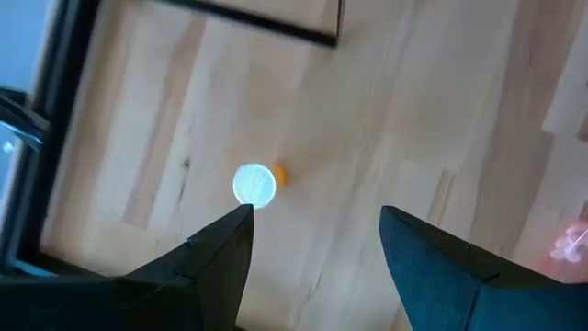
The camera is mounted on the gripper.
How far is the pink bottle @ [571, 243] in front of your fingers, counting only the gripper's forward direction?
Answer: approximately 95mm
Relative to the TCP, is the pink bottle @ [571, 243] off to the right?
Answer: yes
